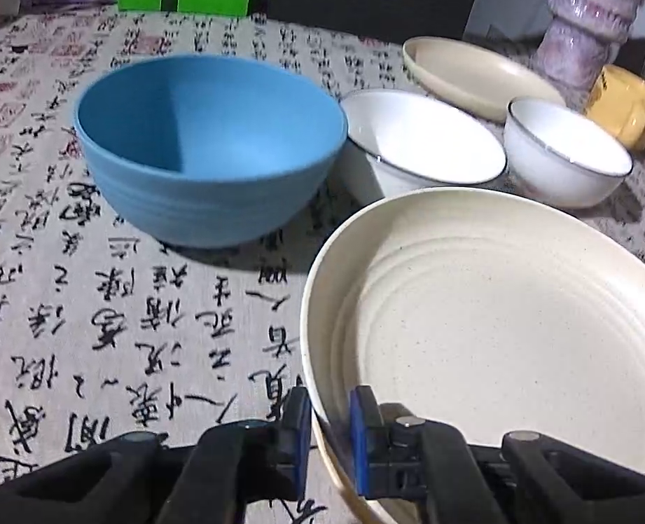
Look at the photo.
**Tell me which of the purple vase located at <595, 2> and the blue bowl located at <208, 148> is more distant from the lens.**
purple vase

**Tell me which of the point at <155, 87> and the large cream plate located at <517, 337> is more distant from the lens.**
point at <155, 87>

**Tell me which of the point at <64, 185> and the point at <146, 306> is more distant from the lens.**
point at <64, 185>

